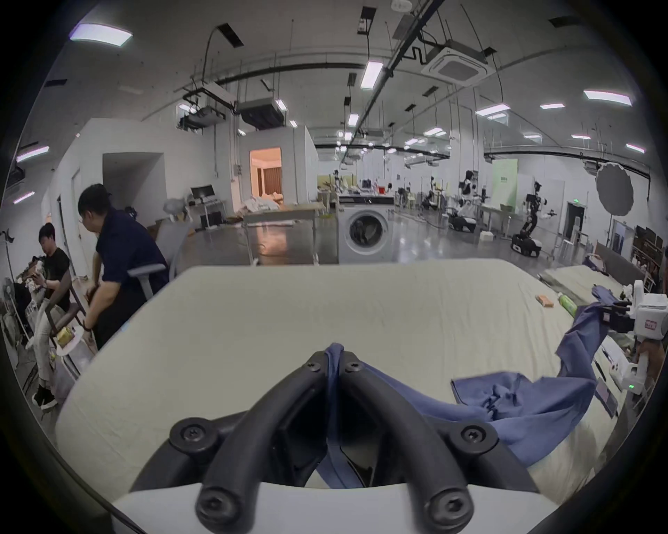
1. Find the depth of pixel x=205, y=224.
about 483.7 cm
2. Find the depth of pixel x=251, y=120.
about 438.6 cm
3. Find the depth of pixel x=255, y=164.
about 615.9 cm
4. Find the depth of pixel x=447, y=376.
about 36.2 cm
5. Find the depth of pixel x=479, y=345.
about 42.7 cm
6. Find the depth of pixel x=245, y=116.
about 414.2 cm
